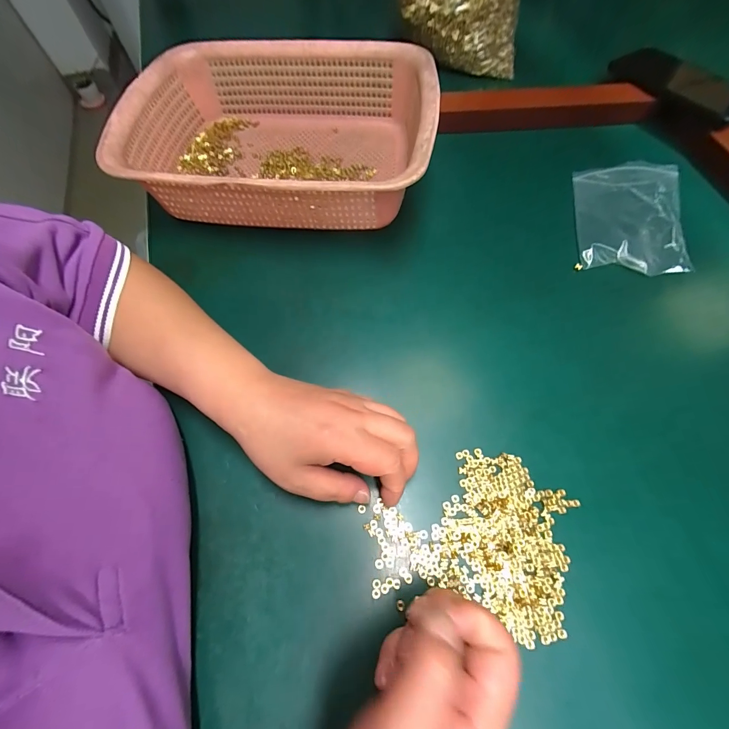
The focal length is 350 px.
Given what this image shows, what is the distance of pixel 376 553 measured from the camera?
0.241 m

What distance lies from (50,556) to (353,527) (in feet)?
0.537

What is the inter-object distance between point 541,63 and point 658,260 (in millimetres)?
702

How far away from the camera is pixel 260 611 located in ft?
0.751

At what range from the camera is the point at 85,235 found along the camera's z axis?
0.878 ft

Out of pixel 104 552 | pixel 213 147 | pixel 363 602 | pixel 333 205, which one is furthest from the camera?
pixel 213 147

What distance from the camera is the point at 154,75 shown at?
377mm

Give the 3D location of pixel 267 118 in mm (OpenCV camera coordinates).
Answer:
(-120, -306, 437)

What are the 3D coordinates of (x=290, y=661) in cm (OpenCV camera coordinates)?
(-4.6, 18.5, 21.9)

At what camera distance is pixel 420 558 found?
0.240 metres

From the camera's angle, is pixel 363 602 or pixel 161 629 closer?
pixel 161 629

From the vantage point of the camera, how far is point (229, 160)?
16.00 inches

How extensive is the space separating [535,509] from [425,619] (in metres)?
0.126

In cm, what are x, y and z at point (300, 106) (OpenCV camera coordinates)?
(-7.8, -31.4, 42.7)

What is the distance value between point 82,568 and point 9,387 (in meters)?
0.093

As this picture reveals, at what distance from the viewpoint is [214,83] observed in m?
0.416

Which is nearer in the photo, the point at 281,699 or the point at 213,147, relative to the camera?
the point at 281,699

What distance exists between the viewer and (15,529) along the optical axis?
151 mm

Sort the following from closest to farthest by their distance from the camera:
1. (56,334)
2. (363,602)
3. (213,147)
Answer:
(56,334), (363,602), (213,147)

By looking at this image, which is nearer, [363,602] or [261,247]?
[363,602]

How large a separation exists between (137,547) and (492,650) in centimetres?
18.7

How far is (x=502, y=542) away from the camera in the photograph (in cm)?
24.2

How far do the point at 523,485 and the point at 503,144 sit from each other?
0.405 m
